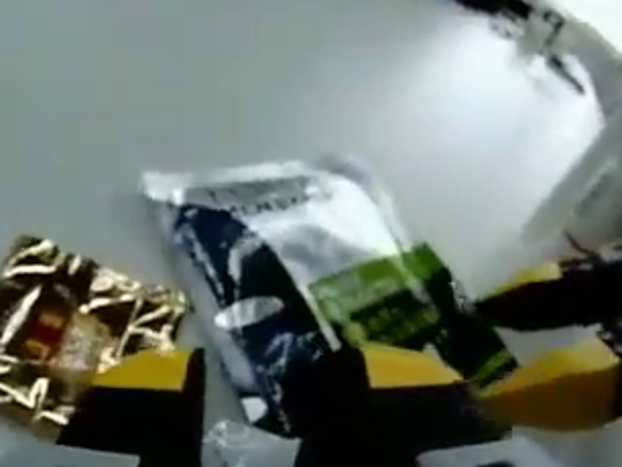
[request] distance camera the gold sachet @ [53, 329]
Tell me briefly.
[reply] Maybe 110 millimeters.
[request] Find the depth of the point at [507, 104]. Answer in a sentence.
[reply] It's 448 millimeters away.
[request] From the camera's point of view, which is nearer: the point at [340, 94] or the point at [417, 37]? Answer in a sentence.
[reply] The point at [340, 94] is in front.
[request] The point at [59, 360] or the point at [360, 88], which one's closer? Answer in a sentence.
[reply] The closer one is the point at [59, 360].
